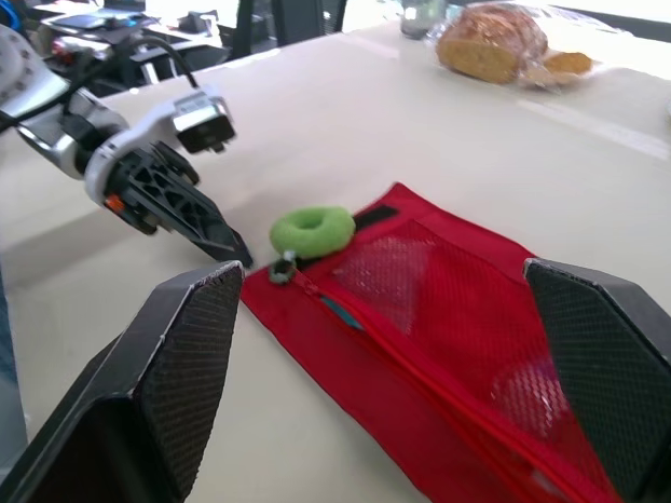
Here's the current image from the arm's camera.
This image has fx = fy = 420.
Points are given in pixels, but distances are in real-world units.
range the point at (x=341, y=234) to the point at (x=541, y=31): 44 cm
the point at (x=341, y=234) observed depth: 32 cm
the point at (x=541, y=31)/the point at (x=378, y=259) farther from lens: The point at (x=541, y=31)
the point at (x=73, y=125) vs the point at (x=662, y=404) nearer: The point at (x=662, y=404)
